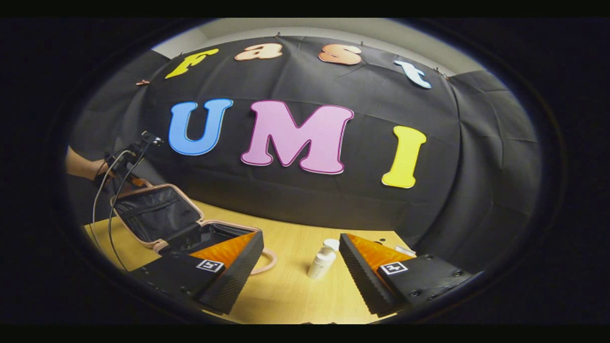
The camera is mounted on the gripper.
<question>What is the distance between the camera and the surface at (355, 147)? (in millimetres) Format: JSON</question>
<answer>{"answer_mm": 514}</answer>
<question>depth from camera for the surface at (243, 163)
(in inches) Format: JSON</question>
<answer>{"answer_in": 22.1}</answer>
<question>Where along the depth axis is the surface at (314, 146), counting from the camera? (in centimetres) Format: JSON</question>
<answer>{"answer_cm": 51.9}</answer>
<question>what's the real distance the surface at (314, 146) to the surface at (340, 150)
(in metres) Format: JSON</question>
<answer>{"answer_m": 0.090}</answer>
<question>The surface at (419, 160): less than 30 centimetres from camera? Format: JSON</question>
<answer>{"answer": false}</answer>
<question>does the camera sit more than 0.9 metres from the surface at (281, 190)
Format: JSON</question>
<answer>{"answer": false}</answer>
